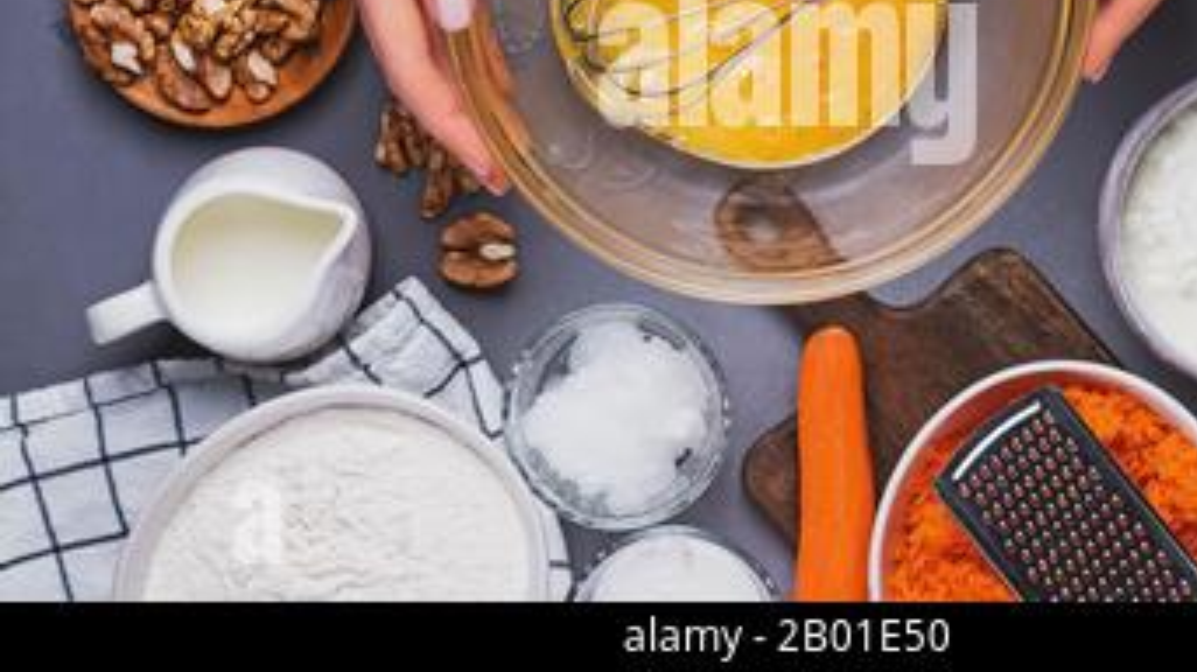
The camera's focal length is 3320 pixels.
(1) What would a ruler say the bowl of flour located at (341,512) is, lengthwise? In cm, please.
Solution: 14.9 cm
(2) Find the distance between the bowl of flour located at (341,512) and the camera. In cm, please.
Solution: 124.8 cm
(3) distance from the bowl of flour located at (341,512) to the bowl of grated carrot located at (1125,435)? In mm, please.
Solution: 297 mm
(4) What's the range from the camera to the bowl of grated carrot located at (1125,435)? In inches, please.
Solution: 49.2 in
